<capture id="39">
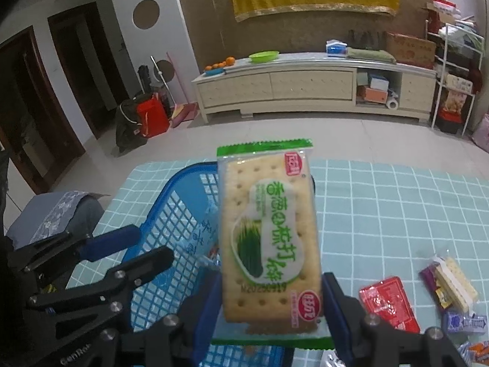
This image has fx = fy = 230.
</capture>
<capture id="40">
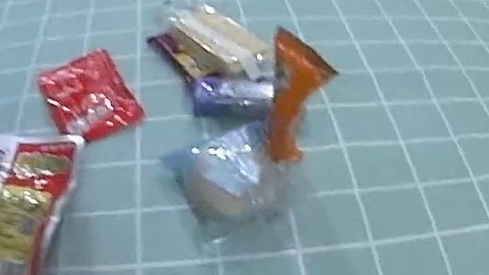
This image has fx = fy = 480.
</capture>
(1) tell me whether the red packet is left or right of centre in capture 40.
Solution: left
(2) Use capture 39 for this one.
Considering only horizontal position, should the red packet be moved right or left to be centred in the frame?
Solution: left
